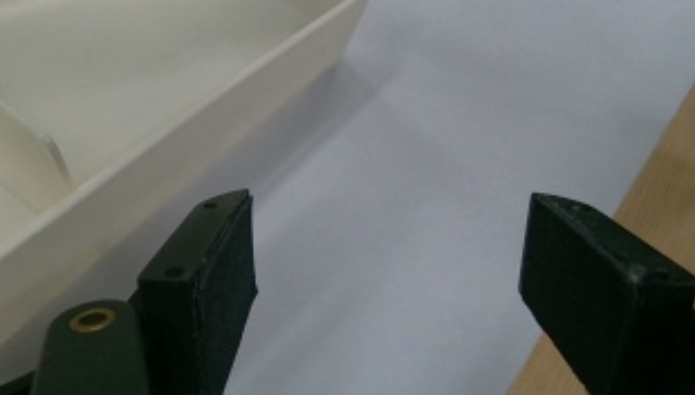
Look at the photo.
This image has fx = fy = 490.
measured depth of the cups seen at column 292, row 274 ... not visible
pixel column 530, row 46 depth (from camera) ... 305 mm
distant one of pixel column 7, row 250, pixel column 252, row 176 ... pixel column 252, row 176
